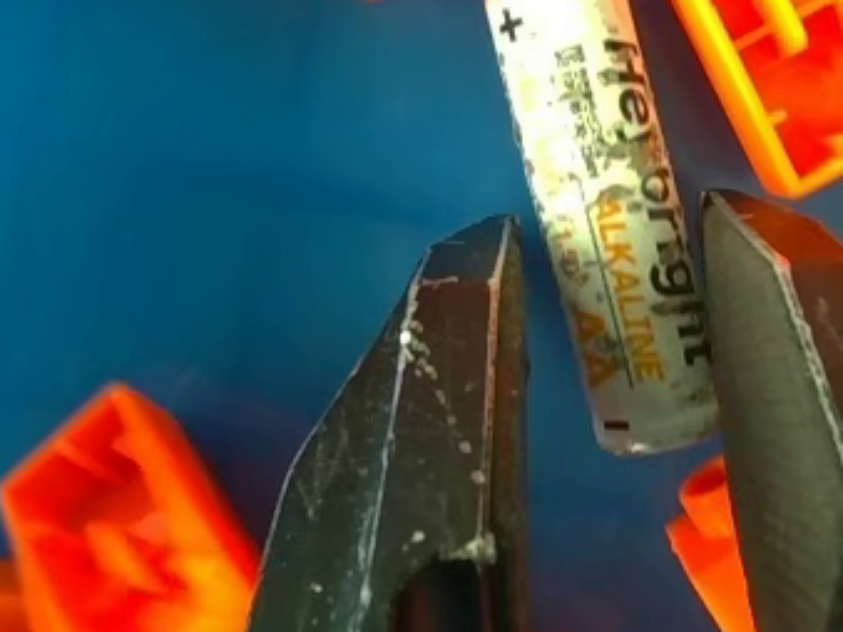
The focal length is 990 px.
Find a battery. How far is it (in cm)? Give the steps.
Location: (600, 192)
Edges: (539, 221), (674, 186)
Size in pixels = √((674 - 539)² + (221 - 186)²) = 139 px
Actual size ≈ 1.4 cm
Depth = focal length · actual size / size in pixels = 990 · 1.4 / 139 = 10.0 cm
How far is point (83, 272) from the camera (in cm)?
10.1
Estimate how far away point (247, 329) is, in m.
0.103
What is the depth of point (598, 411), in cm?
10.0
